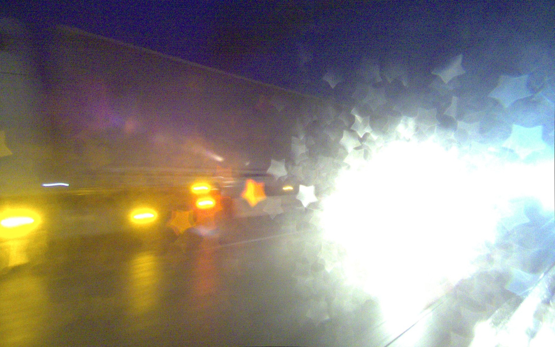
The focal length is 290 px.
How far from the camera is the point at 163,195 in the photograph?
628cm

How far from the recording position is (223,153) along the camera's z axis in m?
7.24

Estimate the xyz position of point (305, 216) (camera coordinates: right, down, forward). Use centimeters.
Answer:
(105, 147, 944)

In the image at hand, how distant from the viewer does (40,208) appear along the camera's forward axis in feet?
16.3

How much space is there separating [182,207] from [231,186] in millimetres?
1401

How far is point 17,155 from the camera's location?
4720 millimetres

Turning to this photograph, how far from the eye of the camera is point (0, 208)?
15.0 ft

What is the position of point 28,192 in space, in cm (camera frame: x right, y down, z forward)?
(-408, 36, 477)

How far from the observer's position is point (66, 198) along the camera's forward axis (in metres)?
5.17

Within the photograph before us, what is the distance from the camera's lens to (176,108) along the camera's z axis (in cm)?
643

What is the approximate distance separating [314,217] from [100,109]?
6743 mm

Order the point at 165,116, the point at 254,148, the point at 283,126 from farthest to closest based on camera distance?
1. the point at 283,126
2. the point at 254,148
3. the point at 165,116

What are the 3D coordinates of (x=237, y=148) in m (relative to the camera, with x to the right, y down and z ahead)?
(-0.95, -0.54, 7.53)

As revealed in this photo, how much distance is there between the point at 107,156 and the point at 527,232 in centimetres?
997

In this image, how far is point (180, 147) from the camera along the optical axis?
6.50m

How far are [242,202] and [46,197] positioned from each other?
411 centimetres

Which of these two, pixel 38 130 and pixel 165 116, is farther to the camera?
pixel 165 116

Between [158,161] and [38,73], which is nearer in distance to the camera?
[38,73]

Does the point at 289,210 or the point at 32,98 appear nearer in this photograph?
the point at 32,98

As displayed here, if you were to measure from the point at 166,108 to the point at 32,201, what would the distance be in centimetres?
289

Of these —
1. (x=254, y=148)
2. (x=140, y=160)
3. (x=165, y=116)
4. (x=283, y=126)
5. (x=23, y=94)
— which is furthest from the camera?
(x=283, y=126)

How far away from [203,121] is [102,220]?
116 inches

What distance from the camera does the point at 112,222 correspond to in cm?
561
